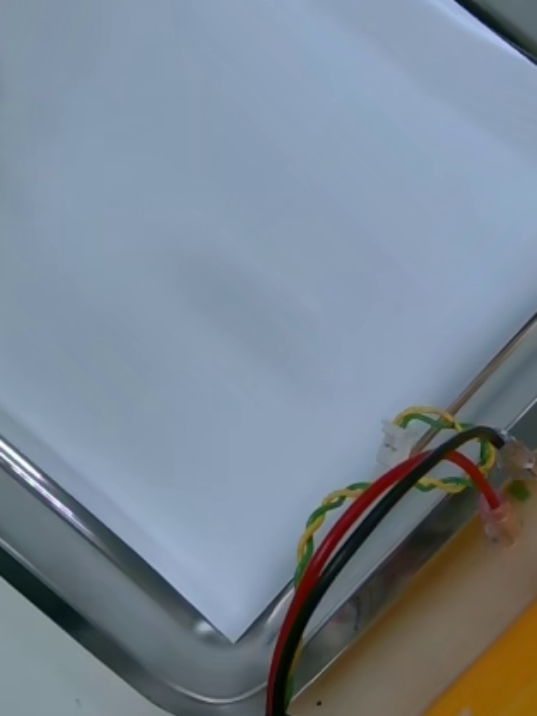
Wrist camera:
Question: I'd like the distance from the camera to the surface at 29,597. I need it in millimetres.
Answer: Around 227 millimetres

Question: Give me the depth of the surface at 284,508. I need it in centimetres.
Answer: Around 23.7 centimetres

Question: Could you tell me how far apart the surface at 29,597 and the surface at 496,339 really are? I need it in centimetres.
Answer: Around 17.9 centimetres

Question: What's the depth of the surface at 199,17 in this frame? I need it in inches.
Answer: Around 8.9 inches

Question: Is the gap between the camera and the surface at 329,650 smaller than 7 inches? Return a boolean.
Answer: False

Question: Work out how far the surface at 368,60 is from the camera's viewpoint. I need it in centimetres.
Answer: Around 21.7 centimetres

